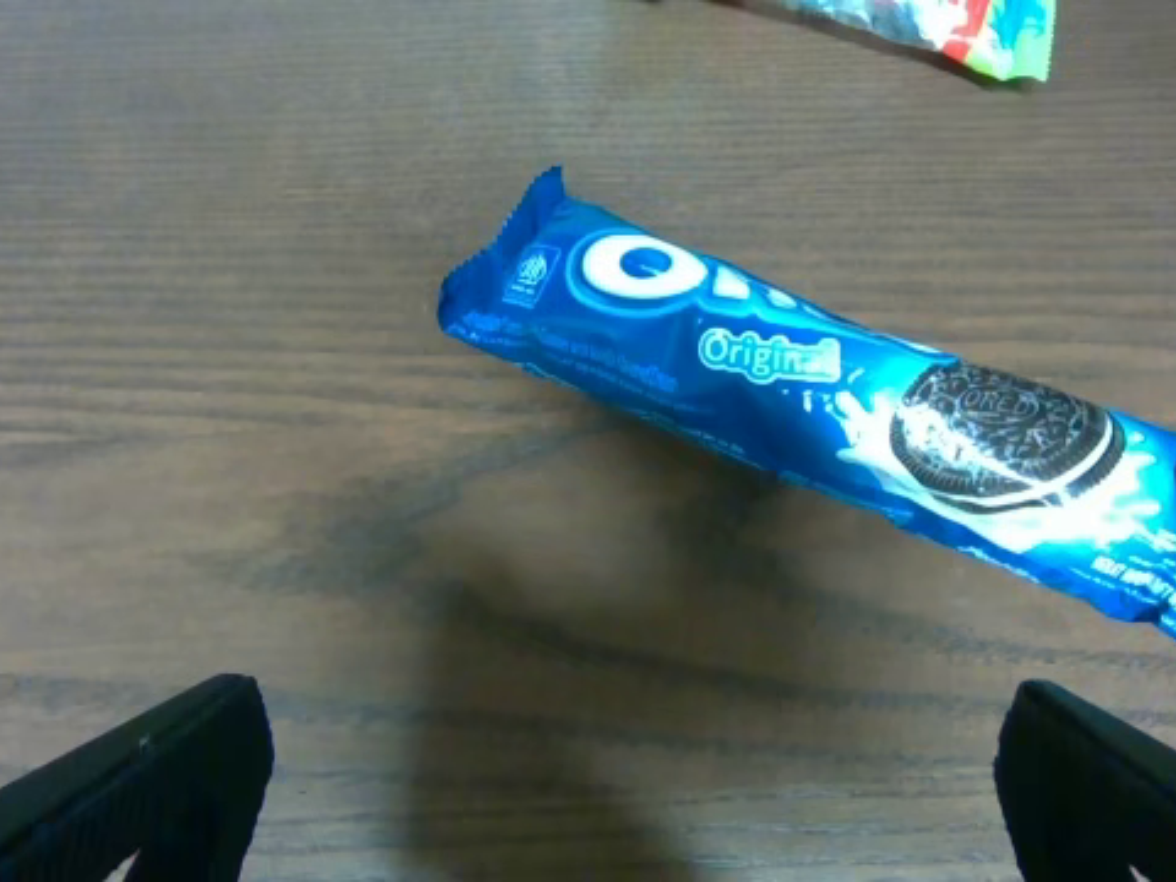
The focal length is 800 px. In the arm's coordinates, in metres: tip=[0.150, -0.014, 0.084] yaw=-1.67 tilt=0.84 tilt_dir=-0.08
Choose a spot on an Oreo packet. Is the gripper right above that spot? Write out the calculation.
Oreo packet: pixel (1037, 478)
Going straight down, the gripper lands at: (627, 745)
Offset right in the image ≈ 0.085 m
Offset up in the image ≈ 0.052 m
Image right, in the arm's axes = (cos(yaw), sin(yaw)) = (cos(-1.67), sin(-1.67)) = (-0.099, -0.995)
Image up, in the arm's axes = (-sin(yaw), cos(yaw)) = (0.995, -0.099)
Move = offset right × image right + offset up × image up = 0.085 × (-0.099, -0.995) + 0.052 × (0.995, -0.099) = (0.043, -0.090) m
New position = tip + move = (0.150, -0.014) + (0.043, -0.090) = (0.193, -0.104) m
Distance to move = √(0.043² + (-0.090)²) = 0.100 m
Lined up (within 0.02 m)? 0.100 ≥ 0.02, so no
